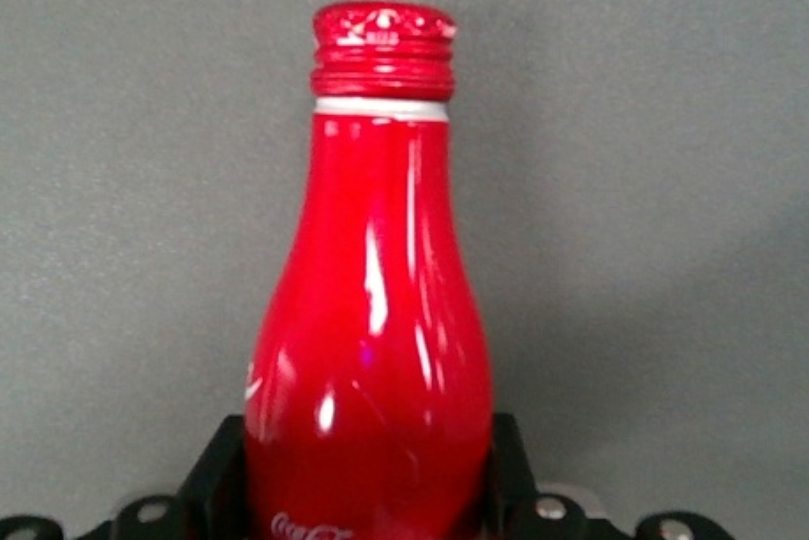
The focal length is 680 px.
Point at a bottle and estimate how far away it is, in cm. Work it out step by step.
Pixel: (369, 389)
Edges: (265, 319), (478, 319)
Size in pixels = 478 - 265 = 213 px
Real size ≈ 4.0 cm
Depth = focal length · real size / size in pixels = 680 · 4.0 / 213 = 12.8 cm
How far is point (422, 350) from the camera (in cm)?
11.9
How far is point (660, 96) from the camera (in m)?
0.150
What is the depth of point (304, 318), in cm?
12.1
